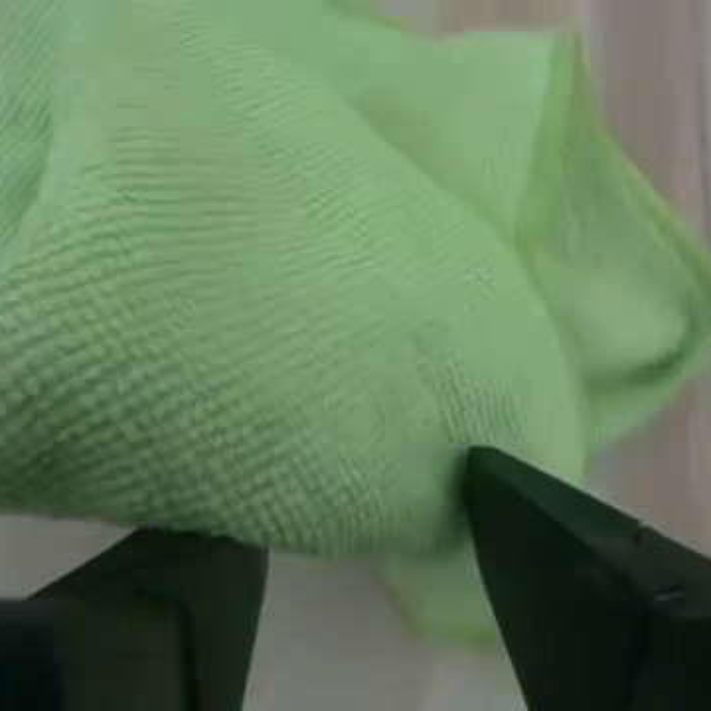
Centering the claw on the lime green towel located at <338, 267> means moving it 0.6 centimetres left and 3.4 centimetres up.
